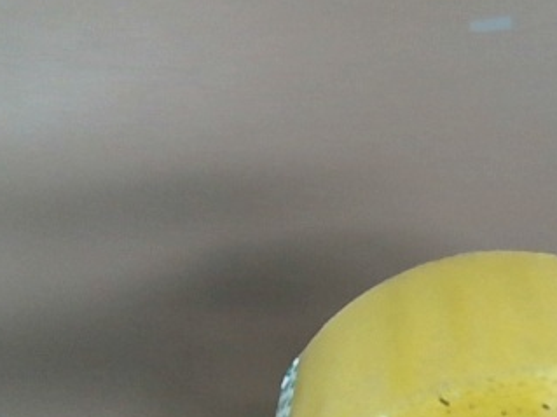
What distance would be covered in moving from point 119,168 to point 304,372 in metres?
0.264

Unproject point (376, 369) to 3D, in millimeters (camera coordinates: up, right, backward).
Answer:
(-31, 19, -125)

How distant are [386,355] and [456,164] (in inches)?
8.88

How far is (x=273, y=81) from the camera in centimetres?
35.8

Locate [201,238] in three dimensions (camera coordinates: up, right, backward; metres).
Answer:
(-0.017, -0.042, -0.383)

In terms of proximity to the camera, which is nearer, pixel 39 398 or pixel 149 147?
pixel 149 147

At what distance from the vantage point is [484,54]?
32.5 cm

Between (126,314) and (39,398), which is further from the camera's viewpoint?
(39,398)

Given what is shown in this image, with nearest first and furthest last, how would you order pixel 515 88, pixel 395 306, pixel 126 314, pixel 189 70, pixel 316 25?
1. pixel 395 306
2. pixel 515 88
3. pixel 316 25
4. pixel 189 70
5. pixel 126 314

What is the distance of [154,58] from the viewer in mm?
374

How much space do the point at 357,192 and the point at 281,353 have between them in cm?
10.1

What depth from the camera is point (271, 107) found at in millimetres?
360

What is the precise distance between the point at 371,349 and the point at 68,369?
0.334m

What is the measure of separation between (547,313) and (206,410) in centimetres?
30.8

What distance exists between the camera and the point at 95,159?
0.395m

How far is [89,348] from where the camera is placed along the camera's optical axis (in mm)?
417

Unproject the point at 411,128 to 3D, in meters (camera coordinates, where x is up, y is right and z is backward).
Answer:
(0.040, 0.067, -0.341)

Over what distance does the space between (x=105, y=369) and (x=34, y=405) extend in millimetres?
61

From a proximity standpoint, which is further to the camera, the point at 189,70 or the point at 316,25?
the point at 189,70

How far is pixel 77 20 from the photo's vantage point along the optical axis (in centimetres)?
38.4

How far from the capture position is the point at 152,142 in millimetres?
382

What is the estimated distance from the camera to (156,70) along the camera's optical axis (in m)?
0.375

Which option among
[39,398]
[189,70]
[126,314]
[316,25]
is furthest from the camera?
[39,398]
